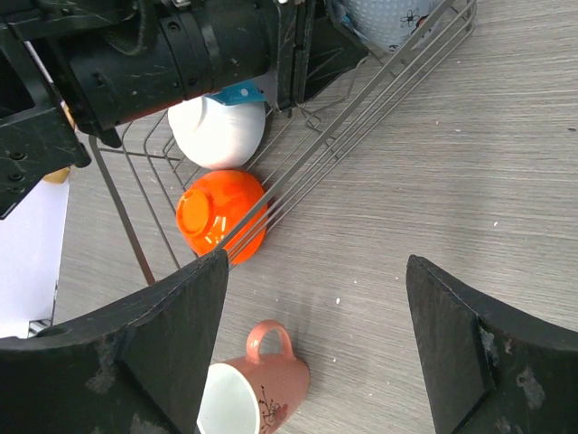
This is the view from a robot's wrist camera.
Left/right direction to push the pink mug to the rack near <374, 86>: right.
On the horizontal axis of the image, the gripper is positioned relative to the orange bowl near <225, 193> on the right.
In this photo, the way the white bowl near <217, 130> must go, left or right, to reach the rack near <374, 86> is right.
